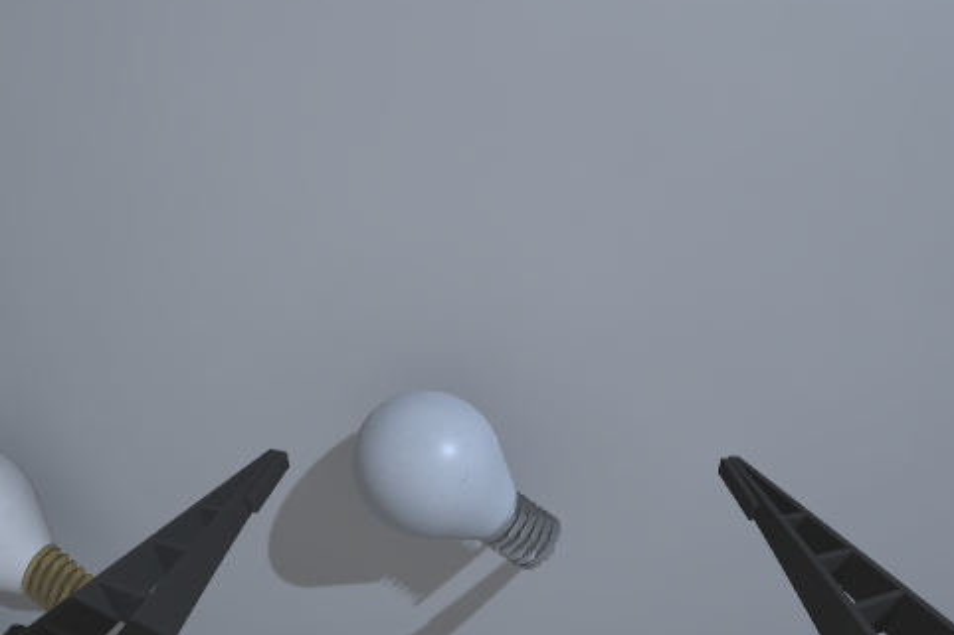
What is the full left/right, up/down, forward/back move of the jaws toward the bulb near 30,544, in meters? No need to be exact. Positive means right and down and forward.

[-0.17, 0.05, -0.01]

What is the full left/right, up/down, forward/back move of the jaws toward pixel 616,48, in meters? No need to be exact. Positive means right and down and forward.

[0.03, -0.09, 0.03]

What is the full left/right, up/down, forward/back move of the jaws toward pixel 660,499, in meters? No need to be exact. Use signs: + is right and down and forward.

[0.05, 0.03, 0.03]

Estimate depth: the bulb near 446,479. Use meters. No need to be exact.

0.10

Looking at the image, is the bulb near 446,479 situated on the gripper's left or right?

left

